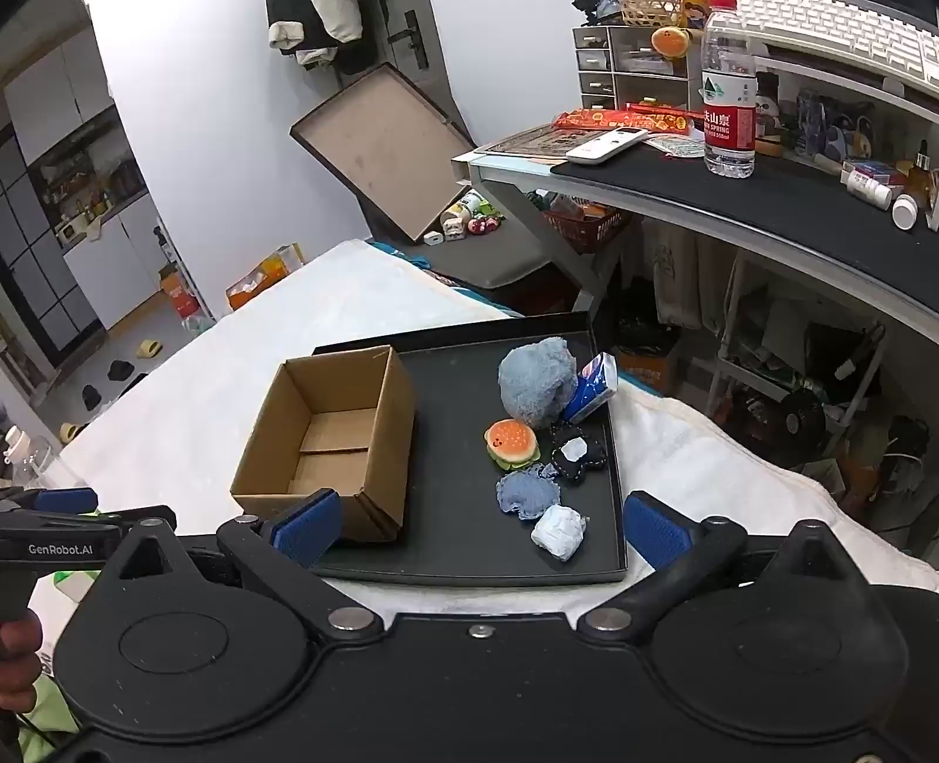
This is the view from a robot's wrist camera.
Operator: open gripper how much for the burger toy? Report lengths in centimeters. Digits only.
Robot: 5.2
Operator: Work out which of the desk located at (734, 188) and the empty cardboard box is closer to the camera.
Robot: desk
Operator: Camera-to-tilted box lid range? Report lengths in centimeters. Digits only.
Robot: 92.3
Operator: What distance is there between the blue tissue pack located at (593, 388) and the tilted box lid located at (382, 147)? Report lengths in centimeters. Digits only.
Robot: 83.7
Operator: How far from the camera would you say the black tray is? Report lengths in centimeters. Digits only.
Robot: 40.9
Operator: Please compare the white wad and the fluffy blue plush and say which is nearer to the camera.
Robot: white wad
